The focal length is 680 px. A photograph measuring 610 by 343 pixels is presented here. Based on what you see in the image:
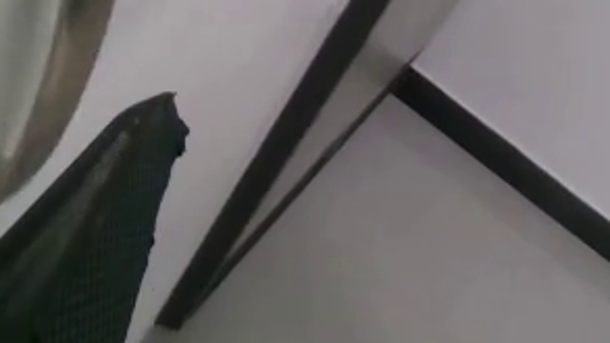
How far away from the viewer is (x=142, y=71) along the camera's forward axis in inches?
11.84

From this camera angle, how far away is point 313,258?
3.642 feet

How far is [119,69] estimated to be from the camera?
28.1 cm

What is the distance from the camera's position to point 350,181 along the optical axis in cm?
103.9

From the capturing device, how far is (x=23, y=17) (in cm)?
20.5

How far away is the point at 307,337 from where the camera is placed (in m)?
1.042

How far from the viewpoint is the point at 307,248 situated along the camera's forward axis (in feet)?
3.658
